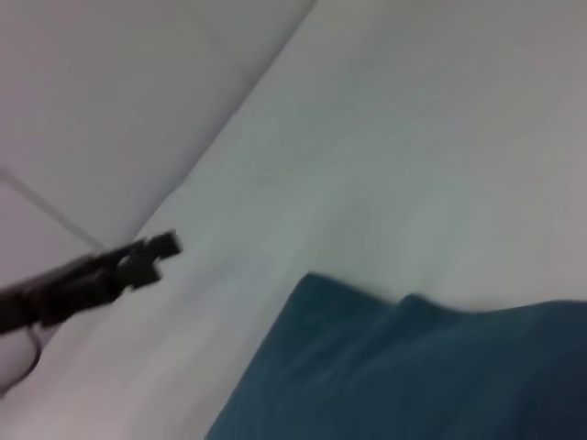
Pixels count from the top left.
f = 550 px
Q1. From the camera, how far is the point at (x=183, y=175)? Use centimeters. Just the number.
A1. 87.7

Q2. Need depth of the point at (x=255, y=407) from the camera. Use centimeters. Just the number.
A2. 38.0

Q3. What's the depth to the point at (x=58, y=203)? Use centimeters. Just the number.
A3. 76.7

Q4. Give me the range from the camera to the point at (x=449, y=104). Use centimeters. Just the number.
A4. 49.7

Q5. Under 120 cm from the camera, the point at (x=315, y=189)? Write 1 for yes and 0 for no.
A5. 1

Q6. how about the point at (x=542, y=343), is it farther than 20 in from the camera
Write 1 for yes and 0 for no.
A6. 0

